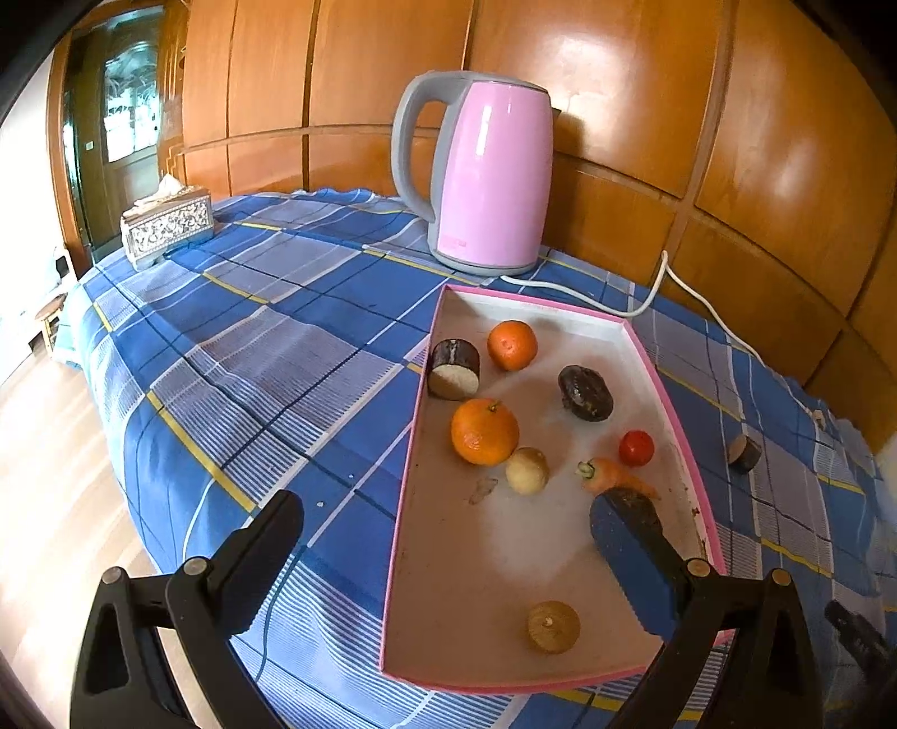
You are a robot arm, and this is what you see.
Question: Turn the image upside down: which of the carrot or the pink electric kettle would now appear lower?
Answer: the pink electric kettle

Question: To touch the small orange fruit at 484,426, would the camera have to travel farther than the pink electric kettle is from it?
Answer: no

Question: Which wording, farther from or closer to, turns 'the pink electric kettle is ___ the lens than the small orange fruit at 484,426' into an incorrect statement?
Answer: closer to

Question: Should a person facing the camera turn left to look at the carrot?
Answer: yes

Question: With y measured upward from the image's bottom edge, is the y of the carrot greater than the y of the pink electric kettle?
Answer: no

